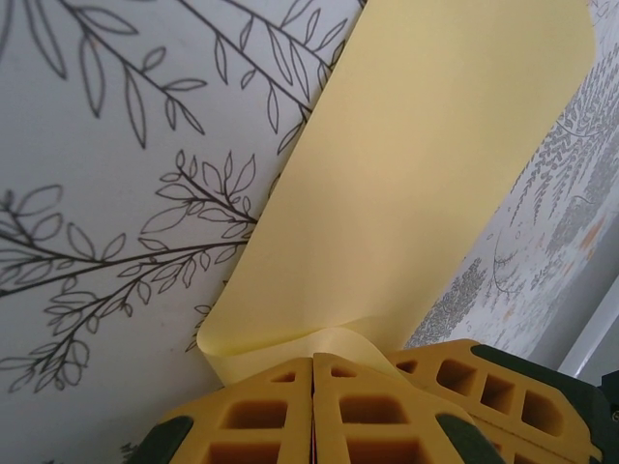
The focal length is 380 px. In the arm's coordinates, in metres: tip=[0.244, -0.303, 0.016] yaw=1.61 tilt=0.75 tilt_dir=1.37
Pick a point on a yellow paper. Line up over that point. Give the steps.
Yellow paper: at (446, 92)
Going straight down, the gripper lands at: (294, 356)
Gap right in the picture ≈ 0.046 m
Gap up in the picture ≈ 0.057 m
Picture right, in the arm's axes = (cos(yaw), sin(yaw)) = (cos(1.61), sin(1.61)) = (-0.039, 0.999)
Picture up, in the arm's axes = (-sin(yaw), cos(yaw)) = (-0.999, -0.039)
Move = gap right · picture right + gap up · picture up = 0.046 · (-0.039, 0.999) + 0.057 · (-0.999, -0.039) = (-0.059, 0.044) m
Goal = tip + move = (0.244, -0.303) + (-0.059, 0.044) = (0.185, -0.259) m
Distance to move = √((-0.059)² + 0.044²) = 0.074 m
Already lined up (within 0.02 m)? 0.074 ≥ 0.02, so no
